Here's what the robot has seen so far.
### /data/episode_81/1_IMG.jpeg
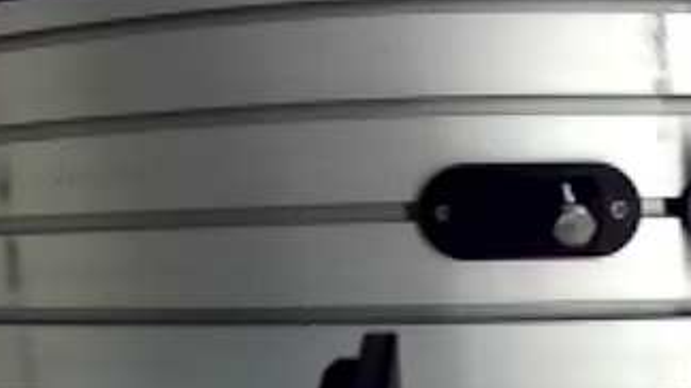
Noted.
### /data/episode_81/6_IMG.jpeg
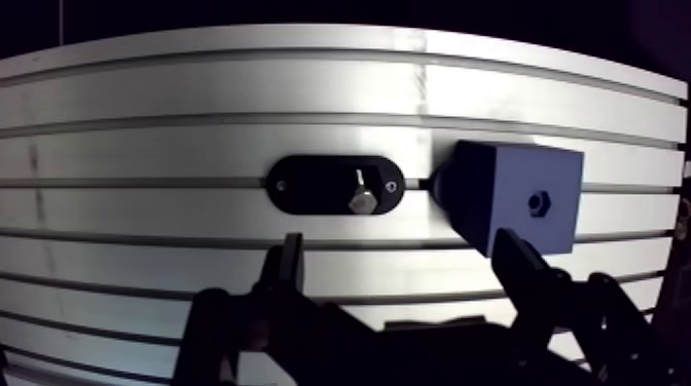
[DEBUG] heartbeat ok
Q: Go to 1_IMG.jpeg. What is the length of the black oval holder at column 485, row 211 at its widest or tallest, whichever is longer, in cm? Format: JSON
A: {"answer_cm": 10.9}
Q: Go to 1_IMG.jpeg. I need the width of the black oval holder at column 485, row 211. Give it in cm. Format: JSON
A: {"answer_cm": 4.5}
